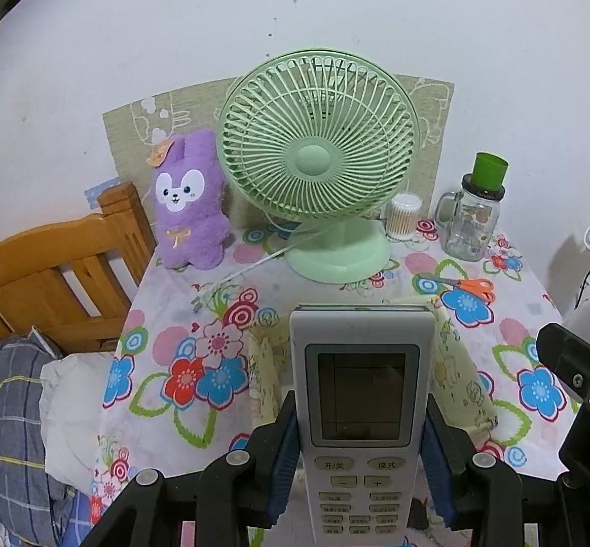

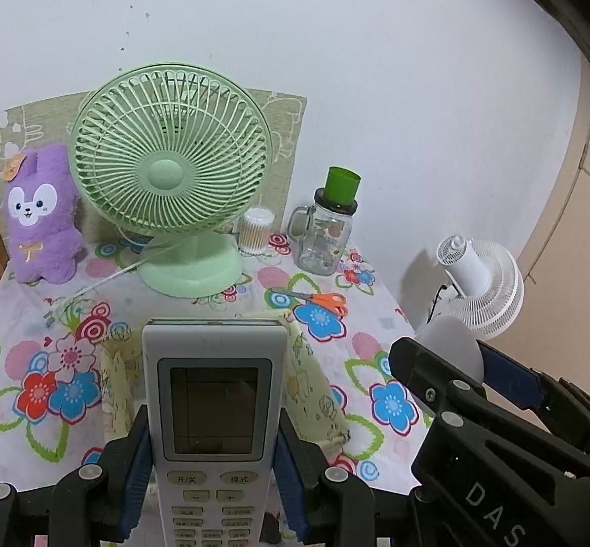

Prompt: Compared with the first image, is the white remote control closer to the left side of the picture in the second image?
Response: yes

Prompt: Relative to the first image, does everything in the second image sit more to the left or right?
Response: left

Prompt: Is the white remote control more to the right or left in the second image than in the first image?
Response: left

